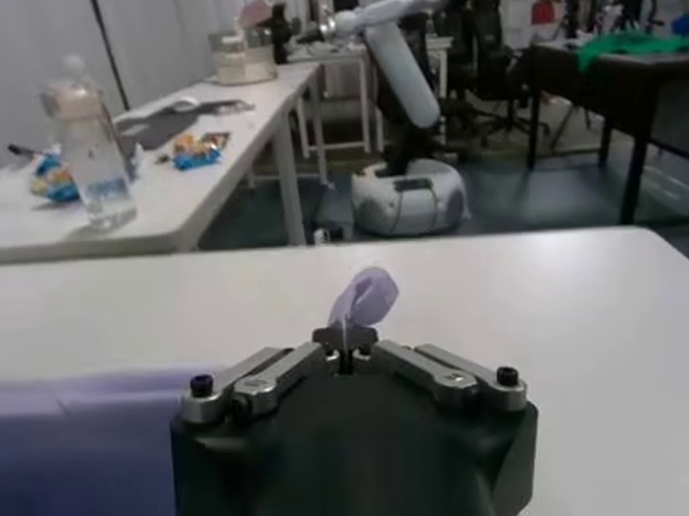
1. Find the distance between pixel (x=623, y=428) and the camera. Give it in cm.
29.3 centimeters
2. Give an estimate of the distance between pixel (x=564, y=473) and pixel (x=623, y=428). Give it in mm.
57 millimeters
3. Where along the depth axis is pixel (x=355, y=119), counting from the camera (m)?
4.463 meters
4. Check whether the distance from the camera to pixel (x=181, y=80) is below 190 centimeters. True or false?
False
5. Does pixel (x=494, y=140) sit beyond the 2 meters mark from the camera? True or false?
True
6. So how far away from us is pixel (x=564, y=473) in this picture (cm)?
27.1 centimeters
